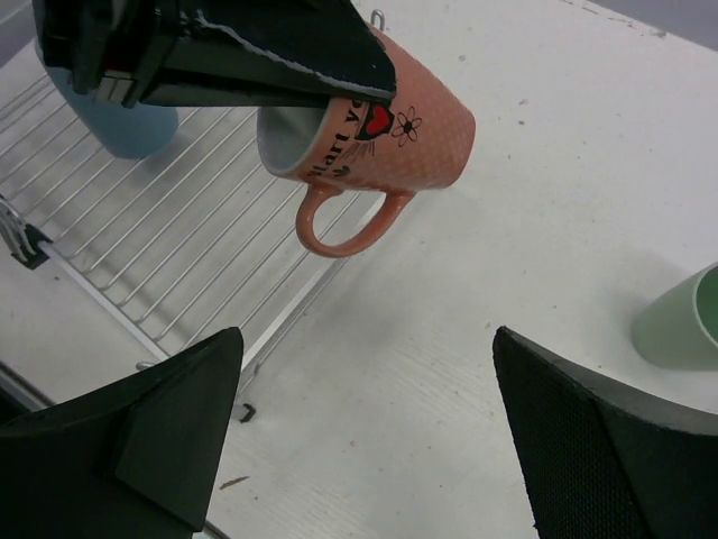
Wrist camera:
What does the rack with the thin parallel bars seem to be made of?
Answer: Shiny metal wire
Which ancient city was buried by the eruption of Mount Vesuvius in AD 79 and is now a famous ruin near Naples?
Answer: The city was Pompeii.
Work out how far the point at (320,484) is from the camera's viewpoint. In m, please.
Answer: Roughly 0.368 meters
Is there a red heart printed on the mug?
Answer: Yes, the mug has a red heart printed on it.
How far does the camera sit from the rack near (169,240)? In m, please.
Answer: Roughly 0.445 meters
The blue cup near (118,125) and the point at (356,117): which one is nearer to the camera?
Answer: The point at (356,117)
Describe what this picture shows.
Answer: A dark gripper holds a pink printed mug sideways above a scuffed white surface, with a wire rack and a blue cup on the left and a pale green cup on the right.
